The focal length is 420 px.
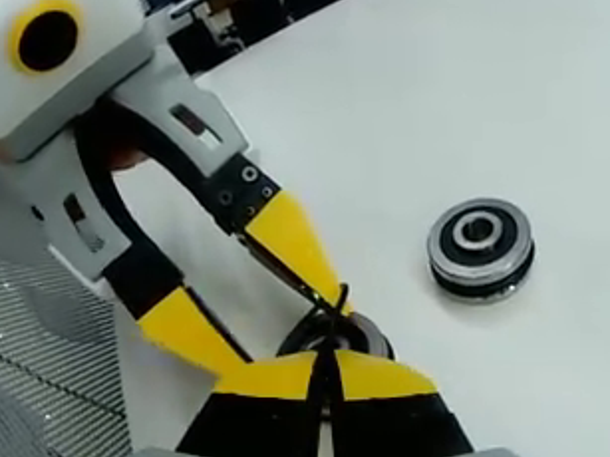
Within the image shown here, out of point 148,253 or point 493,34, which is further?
point 493,34

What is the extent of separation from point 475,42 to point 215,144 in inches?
10.73

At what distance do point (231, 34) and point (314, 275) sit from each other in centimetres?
360.4

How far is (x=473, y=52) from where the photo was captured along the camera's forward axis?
300 mm

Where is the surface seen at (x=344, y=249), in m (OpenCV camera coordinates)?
(0.019, 0.010, 0.207)

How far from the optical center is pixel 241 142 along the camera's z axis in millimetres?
152

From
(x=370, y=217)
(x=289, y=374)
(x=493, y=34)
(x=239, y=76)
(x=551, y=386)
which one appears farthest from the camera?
(x=239, y=76)

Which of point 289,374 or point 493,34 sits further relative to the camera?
point 493,34

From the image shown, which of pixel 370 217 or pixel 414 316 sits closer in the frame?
pixel 414 316

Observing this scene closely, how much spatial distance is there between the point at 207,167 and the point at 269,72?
35.7 cm

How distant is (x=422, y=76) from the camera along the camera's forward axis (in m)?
0.305

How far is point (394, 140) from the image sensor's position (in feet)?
0.844

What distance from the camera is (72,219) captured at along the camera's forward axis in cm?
13.9

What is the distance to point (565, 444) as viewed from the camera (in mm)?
99

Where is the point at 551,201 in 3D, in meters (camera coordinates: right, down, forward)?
(0.112, -0.008, 0.168)

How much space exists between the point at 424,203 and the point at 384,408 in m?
0.141

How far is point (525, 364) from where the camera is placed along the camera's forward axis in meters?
0.126

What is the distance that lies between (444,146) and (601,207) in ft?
0.337

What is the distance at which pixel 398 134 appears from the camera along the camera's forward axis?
26.1 centimetres

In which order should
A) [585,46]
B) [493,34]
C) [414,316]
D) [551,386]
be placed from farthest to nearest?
[493,34], [585,46], [414,316], [551,386]

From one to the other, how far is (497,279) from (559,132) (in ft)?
0.367

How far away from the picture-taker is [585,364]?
0.373ft

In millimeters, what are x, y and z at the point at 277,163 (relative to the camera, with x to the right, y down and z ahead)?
(-20, -46, 296)
